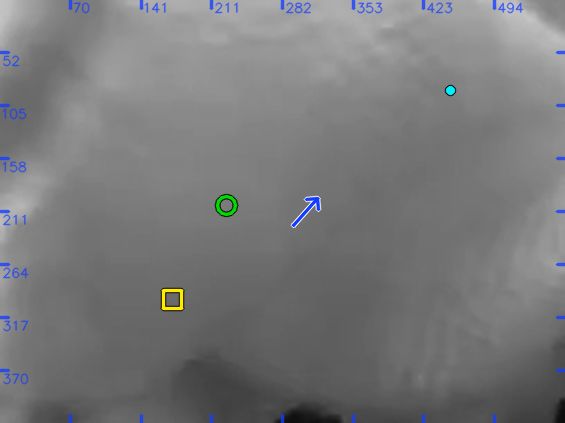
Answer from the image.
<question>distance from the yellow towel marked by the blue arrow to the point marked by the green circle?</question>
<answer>9 millimeters</answer>
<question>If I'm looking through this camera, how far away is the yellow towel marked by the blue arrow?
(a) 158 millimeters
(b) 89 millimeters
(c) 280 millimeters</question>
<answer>b</answer>
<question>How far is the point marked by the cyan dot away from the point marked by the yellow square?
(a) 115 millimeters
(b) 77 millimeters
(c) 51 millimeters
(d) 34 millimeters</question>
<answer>d</answer>
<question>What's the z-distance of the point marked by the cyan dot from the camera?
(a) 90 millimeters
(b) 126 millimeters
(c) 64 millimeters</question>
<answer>a</answer>
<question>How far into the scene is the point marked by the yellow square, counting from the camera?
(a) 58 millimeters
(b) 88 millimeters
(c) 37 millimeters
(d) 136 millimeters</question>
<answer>b</answer>
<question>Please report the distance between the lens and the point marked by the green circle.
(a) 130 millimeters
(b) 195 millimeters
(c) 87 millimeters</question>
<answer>c</answer>
